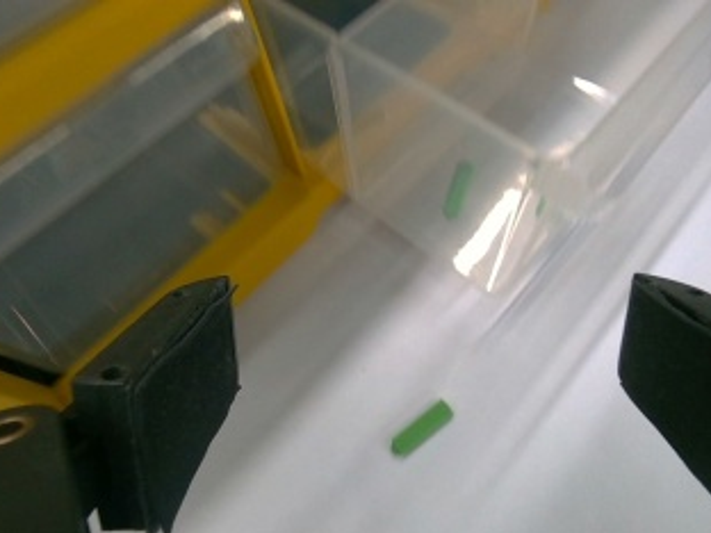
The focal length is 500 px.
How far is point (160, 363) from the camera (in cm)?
6.9
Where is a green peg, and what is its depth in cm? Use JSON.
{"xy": [420, 429], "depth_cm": 17.6}
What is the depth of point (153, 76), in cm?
12.4
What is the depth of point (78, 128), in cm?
11.7
